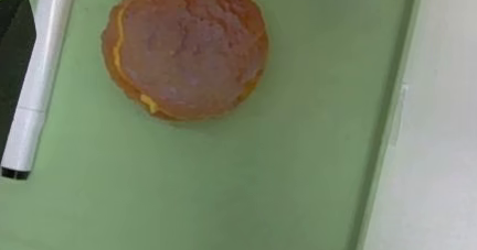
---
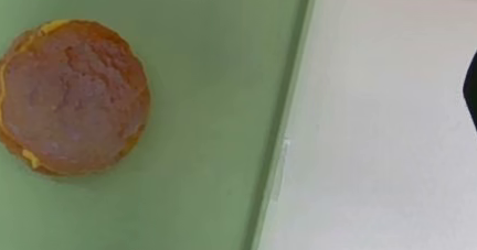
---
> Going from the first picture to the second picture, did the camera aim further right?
yes
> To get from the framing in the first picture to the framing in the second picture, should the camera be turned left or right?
right
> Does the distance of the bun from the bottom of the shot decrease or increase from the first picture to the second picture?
decrease
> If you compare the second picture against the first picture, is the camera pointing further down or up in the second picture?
up
